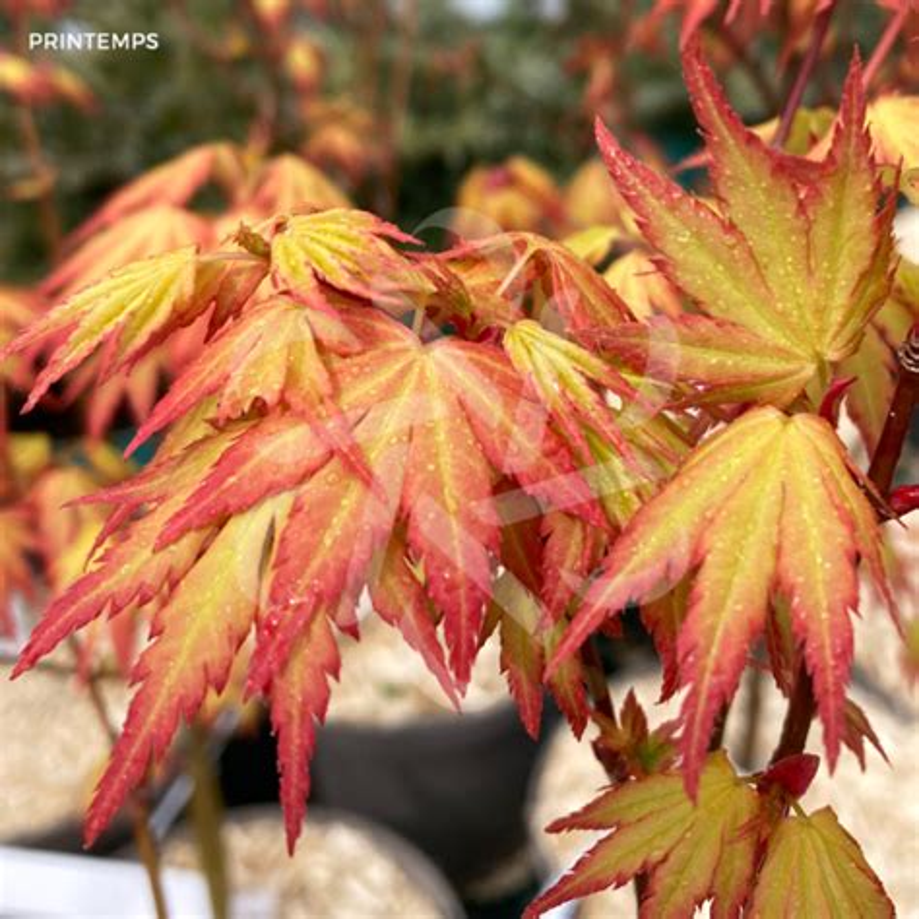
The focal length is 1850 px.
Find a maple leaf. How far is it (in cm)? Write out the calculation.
Position in the image: (751, 563)
Opposite edges: (689, 784), (809, 415)
Size in pixels = √((809 − 689)² + (784 − 415)²) = 388 px
Physical size ≈ 6.0 cm
Distance = focal length × physical size ÷ size in pixels = 1850 × 6.0 ÷ 388 = 28.6 cm
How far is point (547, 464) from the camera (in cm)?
29.8
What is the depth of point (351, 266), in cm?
31.0
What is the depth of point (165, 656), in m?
0.296
